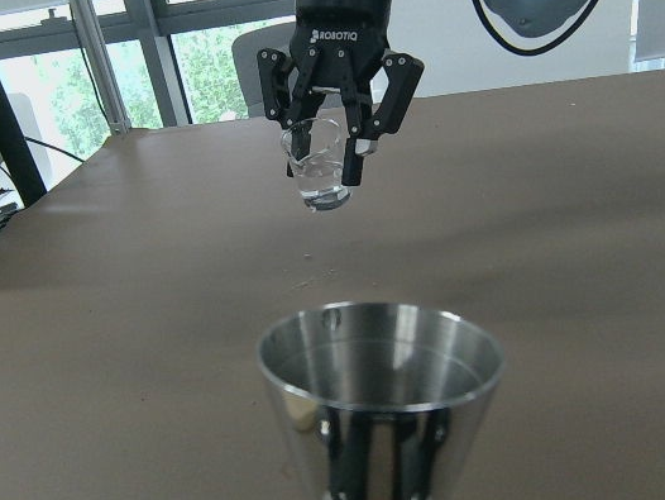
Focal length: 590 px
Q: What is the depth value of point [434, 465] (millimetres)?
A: Roughly 106 millimetres.
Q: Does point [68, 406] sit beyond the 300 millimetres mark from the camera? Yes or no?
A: Yes.
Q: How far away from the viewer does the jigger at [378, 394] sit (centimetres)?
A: Roughly 14.5 centimetres.
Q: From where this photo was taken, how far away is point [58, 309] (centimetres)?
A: Roughly 61.7 centimetres.
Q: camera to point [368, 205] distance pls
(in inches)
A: Roughly 28.9 inches.
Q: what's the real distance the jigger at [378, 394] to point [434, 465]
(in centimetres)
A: Roughly 4.0 centimetres.
